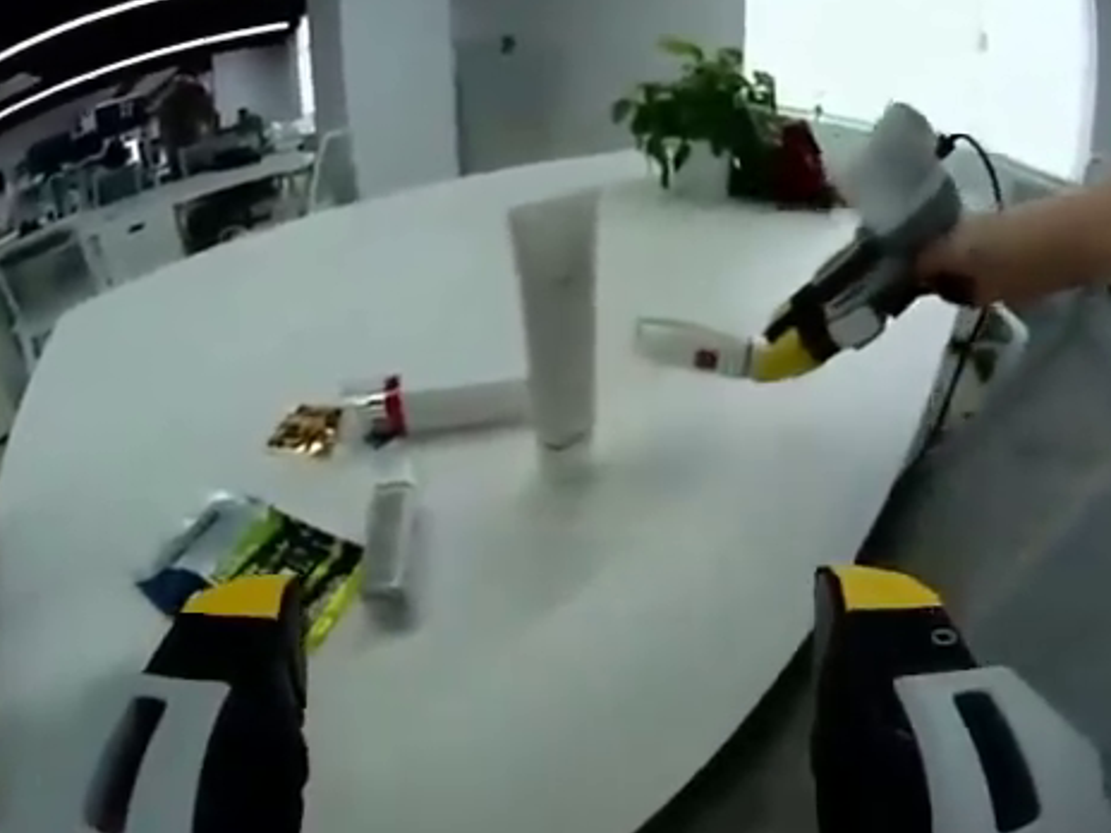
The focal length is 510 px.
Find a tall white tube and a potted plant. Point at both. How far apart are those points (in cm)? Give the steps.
Tall white tube: at (551, 230), depth ≈ 26.3 cm
Potted plant: at (705, 123), depth ≈ 93.2 cm
Offset across the image ≈ 49.1 cm
Depth offset = 93.2 − 26.3 = 66.9 cm
Straight-line distance = √(offset across the image² + depth offset²) = √(49.1² + 66.9²) = 83.0 cm
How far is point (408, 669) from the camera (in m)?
0.218
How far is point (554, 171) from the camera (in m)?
1.345
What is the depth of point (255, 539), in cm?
28.3
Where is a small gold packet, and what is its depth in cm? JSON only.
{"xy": [312, 429], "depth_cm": 39.1}
